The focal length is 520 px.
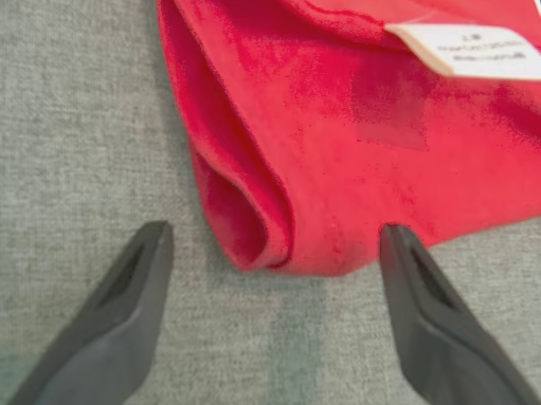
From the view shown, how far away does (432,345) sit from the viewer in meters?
0.080

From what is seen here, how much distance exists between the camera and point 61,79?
0.371ft

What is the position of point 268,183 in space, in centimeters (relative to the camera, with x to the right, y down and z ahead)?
(0.0, -0.4, 12.2)

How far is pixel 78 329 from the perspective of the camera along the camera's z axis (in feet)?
0.251

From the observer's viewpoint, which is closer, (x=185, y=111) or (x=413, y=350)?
(x=413, y=350)

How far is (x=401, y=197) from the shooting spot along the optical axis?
14.5 centimetres

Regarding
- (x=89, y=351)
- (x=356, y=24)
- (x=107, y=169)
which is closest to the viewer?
(x=89, y=351)

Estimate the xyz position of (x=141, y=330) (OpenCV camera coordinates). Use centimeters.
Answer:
(-2.1, 2.1, 8.2)

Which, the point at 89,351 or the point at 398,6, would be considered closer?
the point at 89,351

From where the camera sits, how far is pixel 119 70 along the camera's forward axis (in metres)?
0.119

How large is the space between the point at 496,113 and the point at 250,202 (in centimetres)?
9.3

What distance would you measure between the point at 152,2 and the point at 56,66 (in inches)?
1.19

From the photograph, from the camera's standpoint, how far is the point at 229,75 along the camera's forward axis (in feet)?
0.407

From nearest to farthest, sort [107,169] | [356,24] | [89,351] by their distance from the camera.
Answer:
1. [89,351]
2. [107,169]
3. [356,24]

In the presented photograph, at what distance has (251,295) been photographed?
120mm

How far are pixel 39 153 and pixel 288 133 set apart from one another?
59 mm

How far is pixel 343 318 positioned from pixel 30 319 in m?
0.072

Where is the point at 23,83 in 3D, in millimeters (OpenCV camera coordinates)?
(-53, -26, 109)

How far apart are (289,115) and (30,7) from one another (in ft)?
0.216

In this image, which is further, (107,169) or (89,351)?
(107,169)

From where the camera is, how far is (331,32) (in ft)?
0.439

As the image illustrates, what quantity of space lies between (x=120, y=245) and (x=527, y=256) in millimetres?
123

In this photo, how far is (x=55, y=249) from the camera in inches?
4.12
